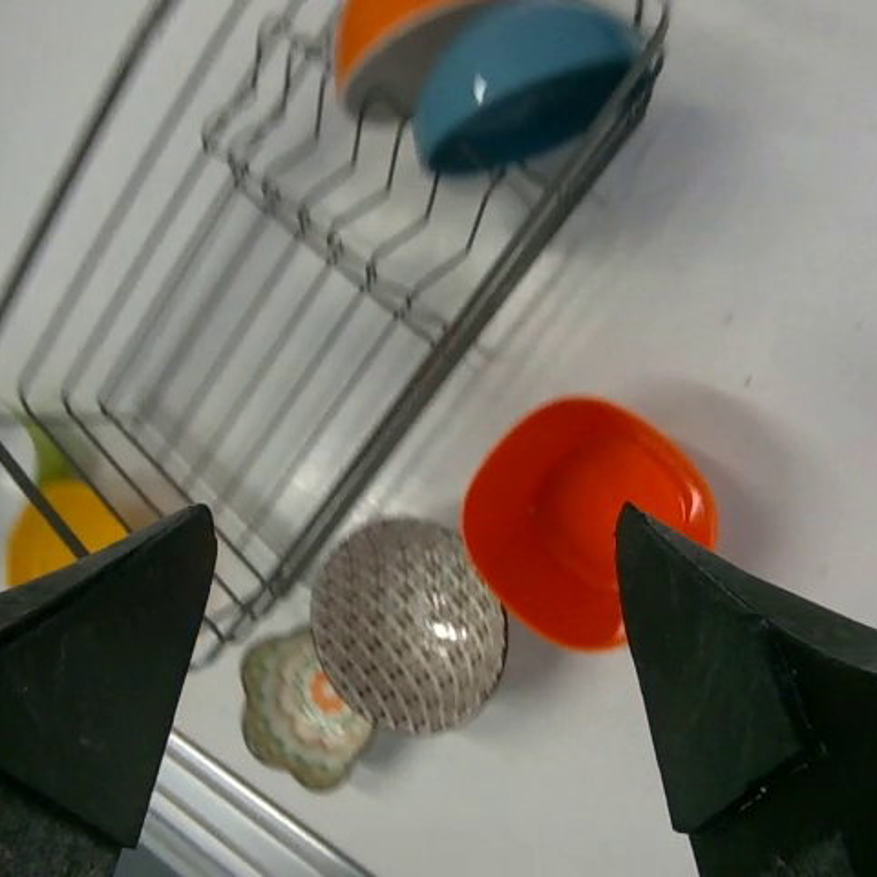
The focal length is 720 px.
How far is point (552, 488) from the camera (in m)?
0.41
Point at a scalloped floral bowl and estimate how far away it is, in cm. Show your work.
Location: (302, 731)
Edge pixels: (251, 650), (341, 783)
Size in pixels = sqrt((341 - 251)^2 + (783 - 650)^2) = 161 px
Actual size: about 9.8 cm
Distance = focal length * actual size / size in pixels = 720 * 9.8 / 161 = 43.8 cm
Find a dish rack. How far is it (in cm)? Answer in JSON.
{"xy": [245, 291], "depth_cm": 49.6}
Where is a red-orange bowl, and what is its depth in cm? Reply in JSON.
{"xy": [545, 501], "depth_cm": 41.7}
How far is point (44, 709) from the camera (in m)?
0.09
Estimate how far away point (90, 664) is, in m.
0.10
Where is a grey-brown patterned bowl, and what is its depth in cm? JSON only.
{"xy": [408, 625], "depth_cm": 44.1}
